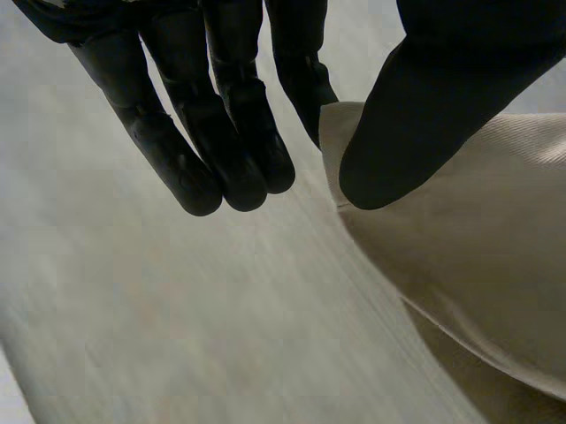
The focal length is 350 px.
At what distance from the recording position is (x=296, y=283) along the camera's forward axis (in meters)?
0.603

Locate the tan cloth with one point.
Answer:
(478,265)

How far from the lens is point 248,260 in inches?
23.86

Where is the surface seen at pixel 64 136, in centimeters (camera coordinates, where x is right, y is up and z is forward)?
(-41.2, 14.8, 64.6)

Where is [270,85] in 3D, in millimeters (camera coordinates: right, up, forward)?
(-27, 259, 692)

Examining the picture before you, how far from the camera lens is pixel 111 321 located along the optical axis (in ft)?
1.876

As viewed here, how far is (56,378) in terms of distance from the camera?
55.0 centimetres

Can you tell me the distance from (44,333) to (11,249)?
15.8 cm

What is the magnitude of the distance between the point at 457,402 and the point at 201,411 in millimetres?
431

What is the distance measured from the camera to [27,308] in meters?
0.572

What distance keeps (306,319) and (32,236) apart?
49.7 centimetres

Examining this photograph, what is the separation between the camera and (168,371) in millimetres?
560

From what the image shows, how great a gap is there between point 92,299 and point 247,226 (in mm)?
287

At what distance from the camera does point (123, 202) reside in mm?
618

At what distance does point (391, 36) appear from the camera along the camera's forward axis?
76.0cm
